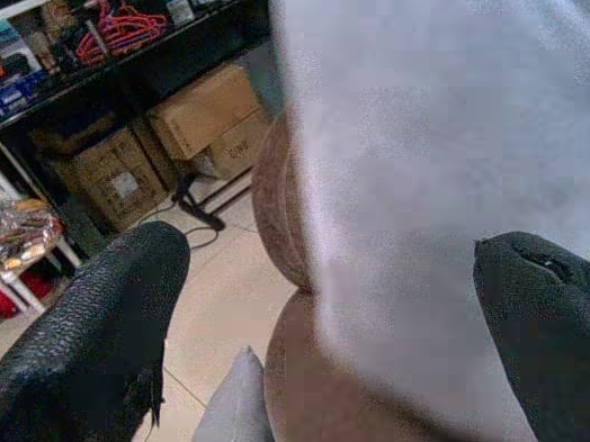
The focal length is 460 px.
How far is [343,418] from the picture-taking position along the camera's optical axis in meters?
0.550

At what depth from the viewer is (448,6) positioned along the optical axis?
0.203 m

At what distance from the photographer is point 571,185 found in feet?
0.730

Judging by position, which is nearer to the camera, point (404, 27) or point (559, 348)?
point (559, 348)

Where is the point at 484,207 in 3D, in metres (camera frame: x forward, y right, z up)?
(0.233, 0.096, 0.007)

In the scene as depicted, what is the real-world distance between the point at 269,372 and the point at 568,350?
0.644m

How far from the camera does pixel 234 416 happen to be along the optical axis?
658 mm

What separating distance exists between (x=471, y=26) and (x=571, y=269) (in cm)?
15.9

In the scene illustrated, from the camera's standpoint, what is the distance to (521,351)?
84 mm

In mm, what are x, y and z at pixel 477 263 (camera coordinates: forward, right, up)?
(105, 42, -10)

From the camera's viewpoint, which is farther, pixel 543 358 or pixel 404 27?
pixel 404 27

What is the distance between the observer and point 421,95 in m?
0.223

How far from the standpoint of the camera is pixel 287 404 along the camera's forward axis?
0.610 metres

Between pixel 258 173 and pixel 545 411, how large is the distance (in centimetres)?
66.0

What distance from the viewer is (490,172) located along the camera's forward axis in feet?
0.738

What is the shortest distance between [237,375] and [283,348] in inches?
3.71

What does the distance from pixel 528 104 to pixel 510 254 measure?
14.7cm

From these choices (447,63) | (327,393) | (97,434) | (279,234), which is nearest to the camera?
(97,434)

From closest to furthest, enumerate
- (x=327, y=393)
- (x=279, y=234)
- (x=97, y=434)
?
(x=97, y=434) → (x=327, y=393) → (x=279, y=234)

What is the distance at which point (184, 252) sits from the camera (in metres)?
0.103

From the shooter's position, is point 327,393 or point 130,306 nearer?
point 130,306

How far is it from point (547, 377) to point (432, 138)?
16.9 cm

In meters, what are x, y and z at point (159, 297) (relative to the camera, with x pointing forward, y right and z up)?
(0.083, -0.025, -0.014)
